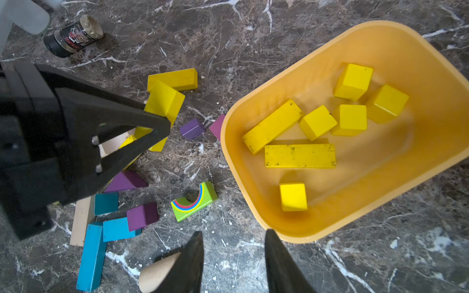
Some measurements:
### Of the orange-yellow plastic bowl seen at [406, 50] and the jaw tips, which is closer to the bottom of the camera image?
The jaw tips

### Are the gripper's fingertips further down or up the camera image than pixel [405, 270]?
Up

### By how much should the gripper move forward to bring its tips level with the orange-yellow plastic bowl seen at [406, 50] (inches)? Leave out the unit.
6

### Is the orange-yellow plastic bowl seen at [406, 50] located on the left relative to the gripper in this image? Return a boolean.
False

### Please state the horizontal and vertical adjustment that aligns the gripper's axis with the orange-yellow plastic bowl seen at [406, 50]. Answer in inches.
right 8, then up 4

